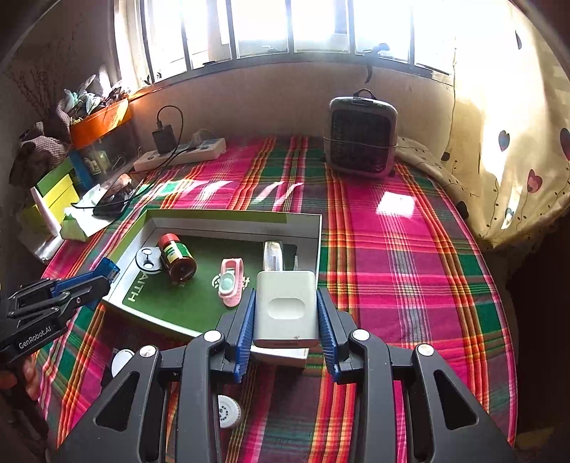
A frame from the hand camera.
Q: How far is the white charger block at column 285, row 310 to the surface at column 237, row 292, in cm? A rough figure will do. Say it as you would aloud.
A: Eleven centimetres
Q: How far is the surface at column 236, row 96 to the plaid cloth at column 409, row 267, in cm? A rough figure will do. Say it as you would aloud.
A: Fifty-three centimetres
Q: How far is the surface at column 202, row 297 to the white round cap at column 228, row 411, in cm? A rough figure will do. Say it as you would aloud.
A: Twelve centimetres
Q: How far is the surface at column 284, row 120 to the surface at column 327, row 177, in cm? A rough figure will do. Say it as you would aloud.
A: Twenty-four centimetres
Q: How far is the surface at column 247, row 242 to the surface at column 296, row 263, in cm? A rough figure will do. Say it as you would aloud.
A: Seven centimetres
